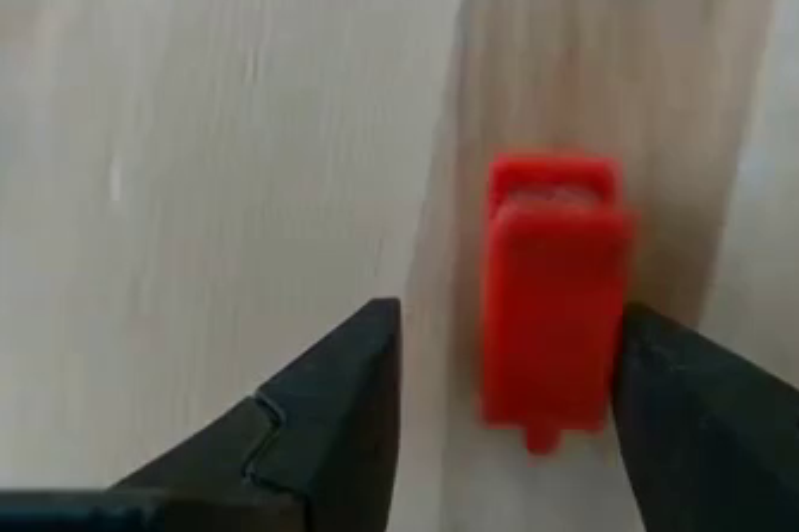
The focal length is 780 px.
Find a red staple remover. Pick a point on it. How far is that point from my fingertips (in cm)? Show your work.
Where the fingertips would meet: at (508, 352), depth: about 11.0 cm
Red staple remover: at (561, 225), depth: about 9.0 cm
Ahead = object depth - fingertip depth = 9.0 - 11.0 = -2.0 cm
Right of the fingertips: about 0.4 cm
Down from the fingertips: about -1.8 cm
Distance = sqrt(ahead^2 + right^2 + down^2) = sqrt((-2.0)^2 + 0.4^2 + (-1.8)^2) = 2.7 cm
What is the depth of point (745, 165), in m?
0.112
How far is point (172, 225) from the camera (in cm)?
11.6
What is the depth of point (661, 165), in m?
0.113
